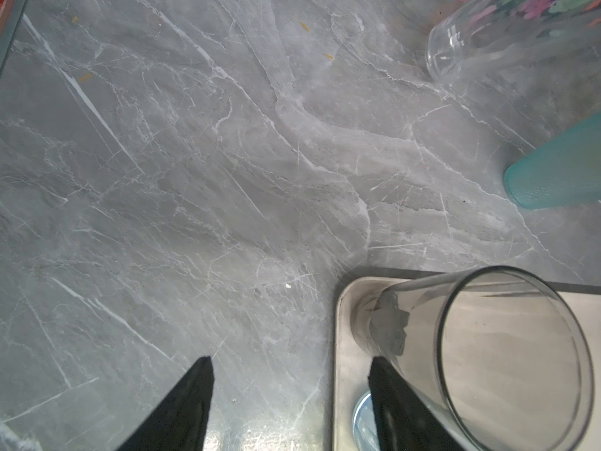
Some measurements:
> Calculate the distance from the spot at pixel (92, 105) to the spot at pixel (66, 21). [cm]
approximately 10.0 cm
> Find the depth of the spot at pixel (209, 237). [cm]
approximately 24.6 cm
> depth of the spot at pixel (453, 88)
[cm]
approximately 34.1 cm
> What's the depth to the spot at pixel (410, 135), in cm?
approximately 31.3 cm
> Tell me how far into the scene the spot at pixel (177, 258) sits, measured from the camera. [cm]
approximately 23.7 cm
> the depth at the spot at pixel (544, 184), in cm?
approximately 28.2 cm
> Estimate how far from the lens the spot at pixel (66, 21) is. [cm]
approximately 26.6 cm
